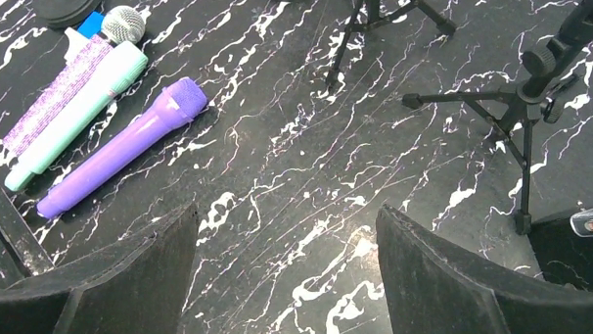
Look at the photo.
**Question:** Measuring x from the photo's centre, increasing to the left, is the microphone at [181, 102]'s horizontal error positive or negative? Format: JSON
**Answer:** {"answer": "positive"}

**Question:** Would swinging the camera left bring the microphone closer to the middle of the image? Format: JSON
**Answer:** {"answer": "yes"}

